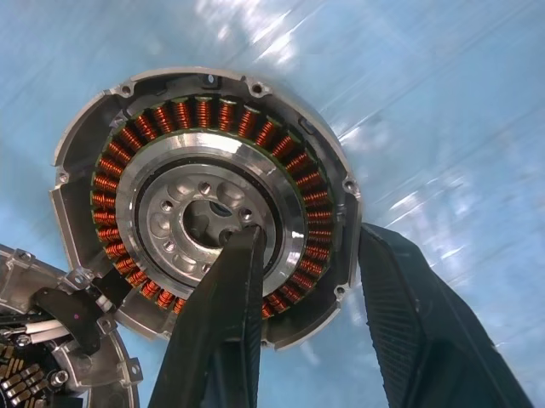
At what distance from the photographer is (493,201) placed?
0.125 m

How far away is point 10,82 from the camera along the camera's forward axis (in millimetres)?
124

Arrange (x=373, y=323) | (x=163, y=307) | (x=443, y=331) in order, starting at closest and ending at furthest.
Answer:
(x=443, y=331) < (x=373, y=323) < (x=163, y=307)

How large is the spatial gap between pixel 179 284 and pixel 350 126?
0.078 meters

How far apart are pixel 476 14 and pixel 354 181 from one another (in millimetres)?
74

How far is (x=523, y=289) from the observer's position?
136 mm

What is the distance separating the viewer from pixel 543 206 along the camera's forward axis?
125 mm

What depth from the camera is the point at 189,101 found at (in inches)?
3.12

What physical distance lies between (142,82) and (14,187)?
9.9 centimetres

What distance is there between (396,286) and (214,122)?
5.5cm

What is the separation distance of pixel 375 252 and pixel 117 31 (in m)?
0.112

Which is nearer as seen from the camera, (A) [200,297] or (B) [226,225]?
(A) [200,297]

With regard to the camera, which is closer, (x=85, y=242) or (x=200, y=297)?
(x=200, y=297)

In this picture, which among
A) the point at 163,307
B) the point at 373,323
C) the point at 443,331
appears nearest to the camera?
the point at 443,331

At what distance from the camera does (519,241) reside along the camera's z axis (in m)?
0.130

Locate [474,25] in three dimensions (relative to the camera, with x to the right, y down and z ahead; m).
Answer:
(0.065, -0.058, 0.105)

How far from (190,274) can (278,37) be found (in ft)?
0.270

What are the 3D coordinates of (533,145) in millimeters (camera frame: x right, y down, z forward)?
(93, -22, 117)

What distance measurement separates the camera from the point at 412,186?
0.410 feet

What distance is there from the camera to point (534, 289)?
0.445 ft

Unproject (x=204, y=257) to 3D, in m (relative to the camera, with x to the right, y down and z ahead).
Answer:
(-0.019, 0.014, 0.094)

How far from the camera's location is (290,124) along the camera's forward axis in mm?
84

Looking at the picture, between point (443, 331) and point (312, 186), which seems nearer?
point (443, 331)
